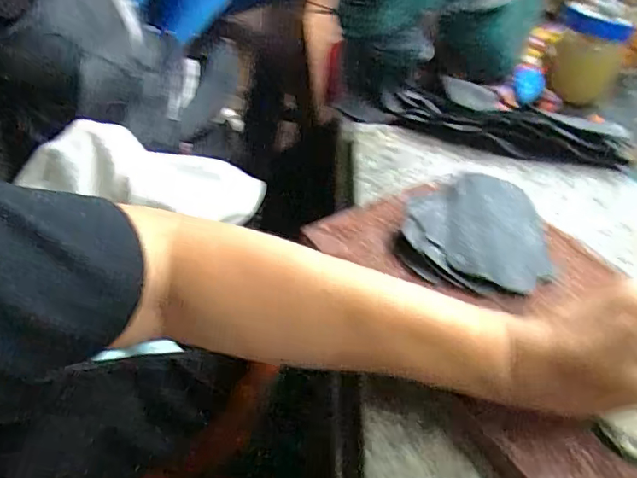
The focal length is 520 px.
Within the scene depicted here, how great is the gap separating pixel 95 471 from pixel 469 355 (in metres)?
0.413

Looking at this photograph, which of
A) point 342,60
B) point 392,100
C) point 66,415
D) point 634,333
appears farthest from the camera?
point 342,60

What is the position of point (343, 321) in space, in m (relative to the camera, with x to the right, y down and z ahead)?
(0.014, 0.047, 0.296)

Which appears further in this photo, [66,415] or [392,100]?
[392,100]

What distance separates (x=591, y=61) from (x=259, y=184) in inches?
17.13

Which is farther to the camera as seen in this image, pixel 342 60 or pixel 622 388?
pixel 342 60

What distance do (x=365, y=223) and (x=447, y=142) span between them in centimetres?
17.5

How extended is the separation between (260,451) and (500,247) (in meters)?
0.323

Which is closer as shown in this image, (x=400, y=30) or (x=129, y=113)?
(x=400, y=30)

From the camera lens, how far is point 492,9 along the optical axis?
61.9cm

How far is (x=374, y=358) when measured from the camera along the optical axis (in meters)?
0.300

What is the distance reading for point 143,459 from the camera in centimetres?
52.0

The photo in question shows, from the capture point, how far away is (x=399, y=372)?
300mm

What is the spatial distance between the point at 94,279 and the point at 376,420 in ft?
0.598

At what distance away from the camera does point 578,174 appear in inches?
19.91

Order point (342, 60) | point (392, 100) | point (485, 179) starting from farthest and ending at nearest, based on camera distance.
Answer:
point (342, 60)
point (392, 100)
point (485, 179)

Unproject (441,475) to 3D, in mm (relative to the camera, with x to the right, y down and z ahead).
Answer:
(70, 135, 297)

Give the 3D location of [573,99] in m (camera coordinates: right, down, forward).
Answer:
(0.323, -0.177, 0.659)

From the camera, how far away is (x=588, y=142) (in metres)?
0.512

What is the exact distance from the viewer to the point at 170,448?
0.524 metres

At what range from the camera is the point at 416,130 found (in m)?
0.541

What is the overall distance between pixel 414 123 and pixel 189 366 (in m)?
0.345

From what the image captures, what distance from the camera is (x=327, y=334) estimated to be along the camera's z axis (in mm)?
302
